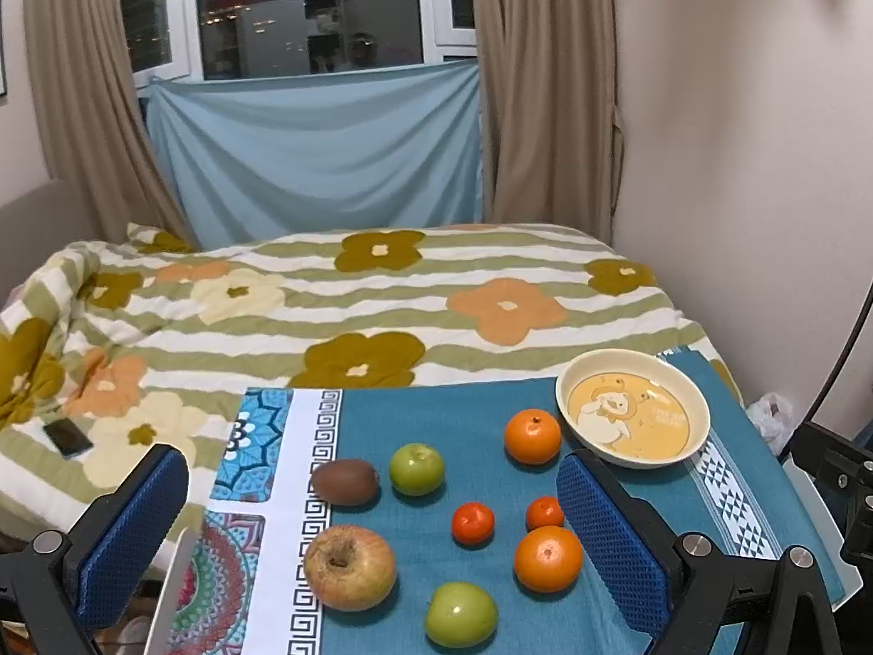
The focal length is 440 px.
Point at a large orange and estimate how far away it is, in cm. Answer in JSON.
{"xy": [549, 554], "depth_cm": 29.0}
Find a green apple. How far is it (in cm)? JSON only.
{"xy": [462, 612], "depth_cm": 25.5}
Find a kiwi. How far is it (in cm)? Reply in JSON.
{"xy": [347, 484], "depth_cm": 38.7}
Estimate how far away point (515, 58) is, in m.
1.233
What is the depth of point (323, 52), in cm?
142.0
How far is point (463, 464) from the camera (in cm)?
43.2
